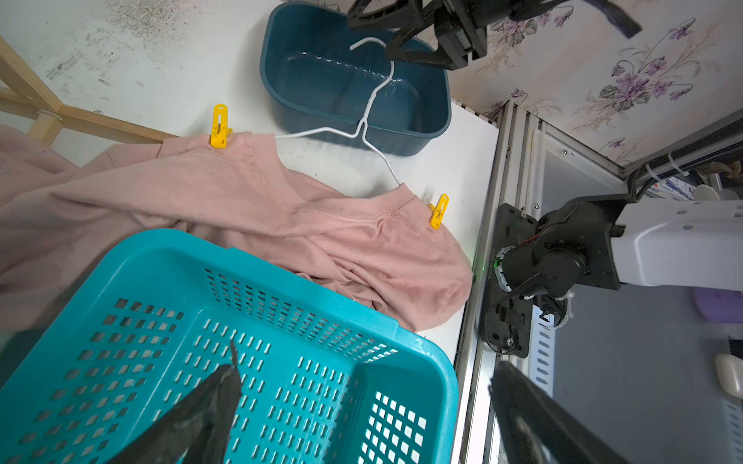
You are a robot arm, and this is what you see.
Aligning the claw with the basket @ (x=349, y=387) in the end effector's frame takes 1.8 cm to the left and 17.6 cm down.
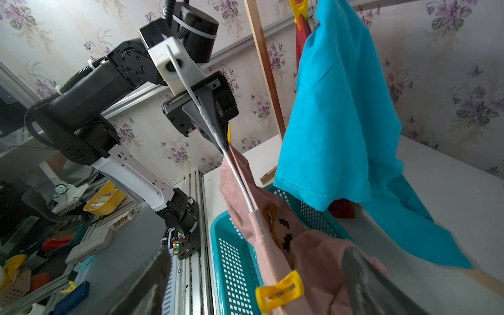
Aligning the claw with the yellow clothespin @ (x=275, y=295) in the end effector's frame takes 1.4 cm to the right and 4.7 cm down.
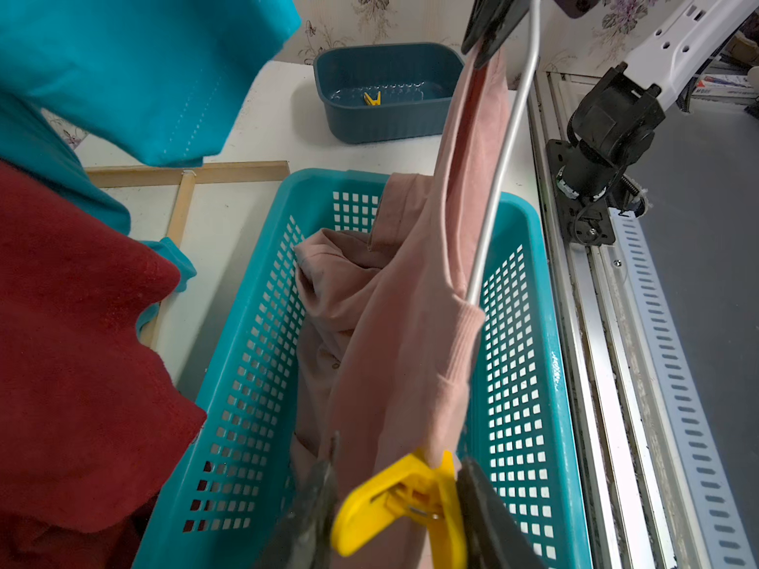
Aligning the claw with the yellow clothespin @ (x=411, y=491) in the end effector's frame takes 0.4 cm to the right and 0.6 cm down.
